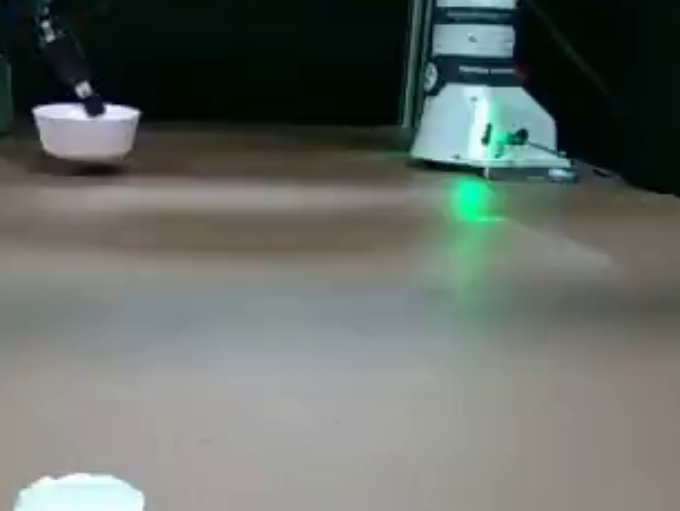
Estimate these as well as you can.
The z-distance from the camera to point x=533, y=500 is 30 cm.
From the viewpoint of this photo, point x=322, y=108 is 185 cm away.
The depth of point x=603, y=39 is 124 cm.
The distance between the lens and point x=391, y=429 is 35 cm.
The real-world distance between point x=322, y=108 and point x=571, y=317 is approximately 137 cm.
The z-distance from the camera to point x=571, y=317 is 53 cm.
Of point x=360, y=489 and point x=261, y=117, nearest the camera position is point x=360, y=489.
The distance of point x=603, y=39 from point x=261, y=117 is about 78 cm.
